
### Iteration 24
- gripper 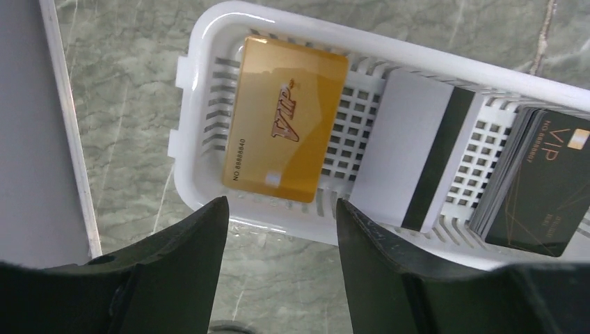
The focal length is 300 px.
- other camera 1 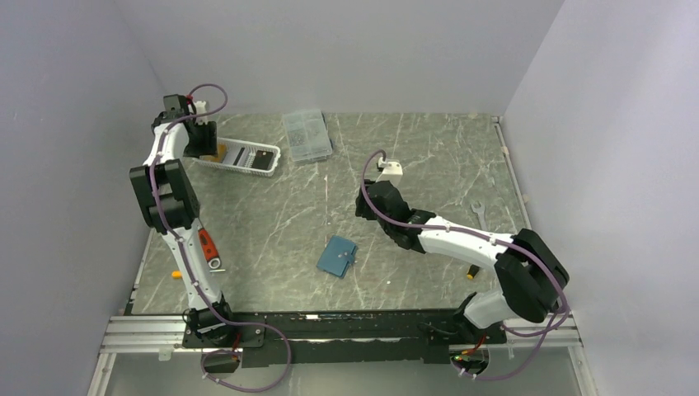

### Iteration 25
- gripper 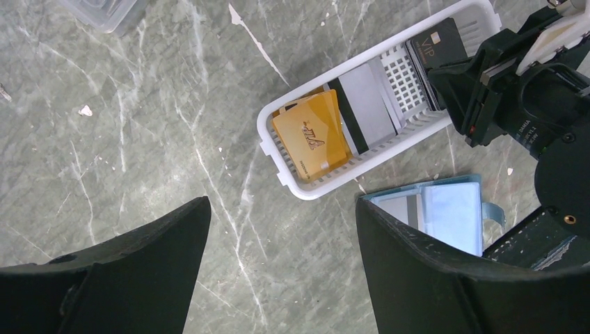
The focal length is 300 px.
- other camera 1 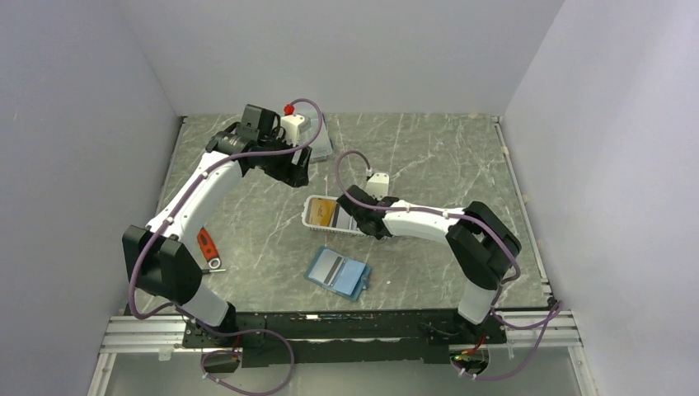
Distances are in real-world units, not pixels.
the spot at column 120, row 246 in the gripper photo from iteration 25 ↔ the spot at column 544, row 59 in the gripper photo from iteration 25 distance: 26.5 centimetres.
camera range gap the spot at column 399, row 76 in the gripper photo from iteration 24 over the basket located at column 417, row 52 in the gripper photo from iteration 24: 2.2 centimetres.
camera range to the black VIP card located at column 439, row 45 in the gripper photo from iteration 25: 32.5 centimetres.
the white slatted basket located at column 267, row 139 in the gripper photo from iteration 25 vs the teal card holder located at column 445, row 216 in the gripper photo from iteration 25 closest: The white slatted basket.
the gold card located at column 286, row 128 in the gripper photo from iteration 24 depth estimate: 16.9 centimetres.
